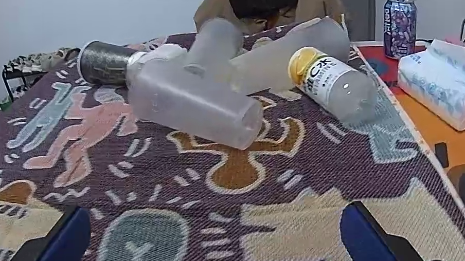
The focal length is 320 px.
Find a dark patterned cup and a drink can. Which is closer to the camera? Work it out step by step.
Dark patterned cup: at (101, 68), depth: about 54.6 cm
Drink can: at (399, 26), depth: about 48.2 cm
Depths: 48.2 < 54.6
Answer: drink can
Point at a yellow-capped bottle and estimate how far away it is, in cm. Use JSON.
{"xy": [333, 83], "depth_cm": 35.0}
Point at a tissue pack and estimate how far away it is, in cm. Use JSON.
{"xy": [448, 88], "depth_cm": 31.6}
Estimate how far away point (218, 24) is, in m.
0.562
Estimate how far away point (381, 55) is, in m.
0.553
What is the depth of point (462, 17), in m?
0.833
